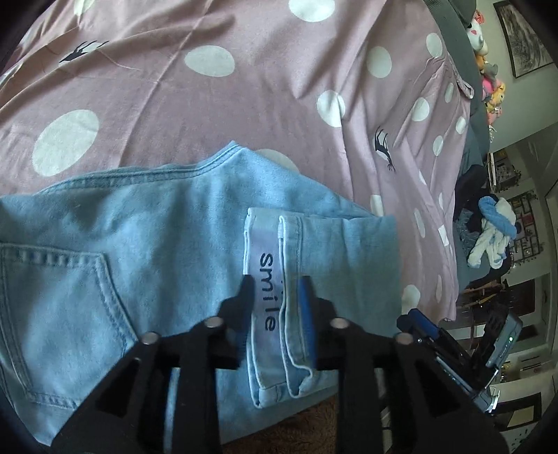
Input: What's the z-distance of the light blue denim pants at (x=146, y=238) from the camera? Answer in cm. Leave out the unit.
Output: 10.8
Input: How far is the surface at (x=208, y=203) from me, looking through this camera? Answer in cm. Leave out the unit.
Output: 14.3
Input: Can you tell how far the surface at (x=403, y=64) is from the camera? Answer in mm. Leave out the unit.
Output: 288
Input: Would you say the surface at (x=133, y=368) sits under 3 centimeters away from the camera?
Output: no
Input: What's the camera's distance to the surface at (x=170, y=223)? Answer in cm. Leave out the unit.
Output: 12.1
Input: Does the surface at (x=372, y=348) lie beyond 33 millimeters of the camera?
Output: yes
